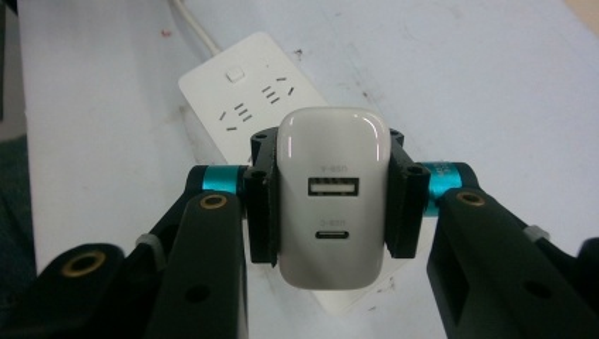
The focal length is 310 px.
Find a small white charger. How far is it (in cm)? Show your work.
Pixel: (334, 140)
Endpoints: (333, 108), (333, 288)
Apparent span = 288 - 108 = 180 px
True span ≈ 6.0 cm
Distance = focal length * true span / apparent span = 310 * 6.0 / 180 = 10.3 cm
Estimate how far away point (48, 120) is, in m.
0.283
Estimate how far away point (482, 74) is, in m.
0.263
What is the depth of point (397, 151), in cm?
10.0
